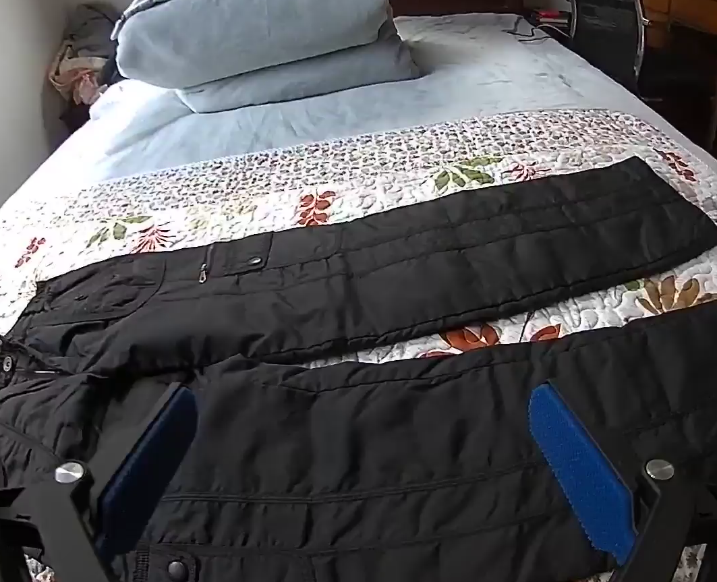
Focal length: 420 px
Operator: Depth ordering question: the spot at (106, 460) in front of the spot at (317, 90) relative to the camera? Answer in JSON.
Robot: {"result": true}
Operator: Ranking the spot at (447, 32) and the spot at (367, 446) by distance from the camera, which comes out farther? Answer in JSON.
Robot: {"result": "spot at (447, 32)"}
Operator: how far away is the spot at (673, 371) from the camera in this shot
In inches, please. Answer in JSON.
Robot: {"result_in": 11.0}
Operator: Next: the spot at (131, 370) or the spot at (98, 159), which is closer to the camera? Answer in JSON.
Robot: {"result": "spot at (131, 370)"}
